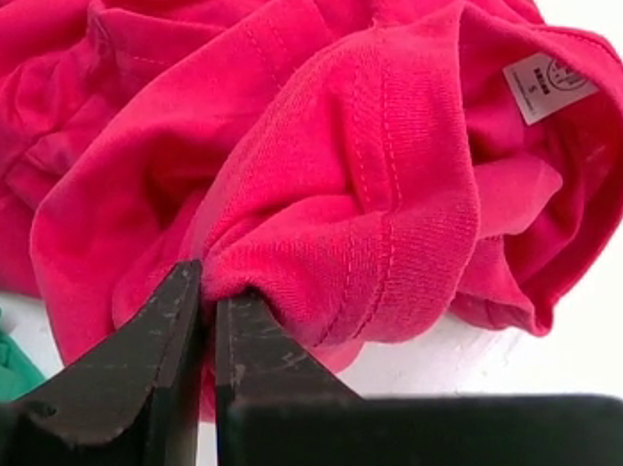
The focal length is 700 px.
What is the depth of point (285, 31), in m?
0.196
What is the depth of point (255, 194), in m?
0.142
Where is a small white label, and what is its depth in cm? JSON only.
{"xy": [545, 86], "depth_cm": 20.4}
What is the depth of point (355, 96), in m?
0.146
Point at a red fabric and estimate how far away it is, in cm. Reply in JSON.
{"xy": [121, 77], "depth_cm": 24.1}
